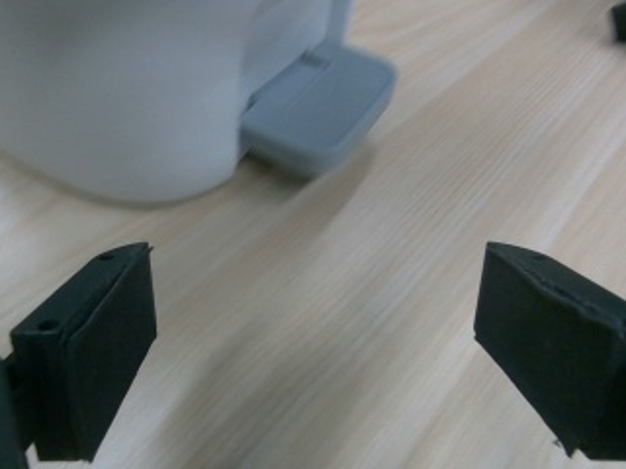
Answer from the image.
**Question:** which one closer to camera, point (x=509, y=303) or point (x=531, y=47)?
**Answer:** point (x=509, y=303)

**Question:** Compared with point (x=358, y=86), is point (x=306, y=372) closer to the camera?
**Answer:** Yes.

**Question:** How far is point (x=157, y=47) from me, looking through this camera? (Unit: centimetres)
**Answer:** 11.6

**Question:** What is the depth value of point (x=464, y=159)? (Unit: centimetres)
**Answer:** 20.1

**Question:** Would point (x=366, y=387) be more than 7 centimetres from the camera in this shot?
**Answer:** Yes.

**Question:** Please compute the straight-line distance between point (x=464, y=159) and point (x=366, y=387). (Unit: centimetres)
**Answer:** 11.9

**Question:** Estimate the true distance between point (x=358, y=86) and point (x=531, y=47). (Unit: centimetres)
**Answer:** 15.8

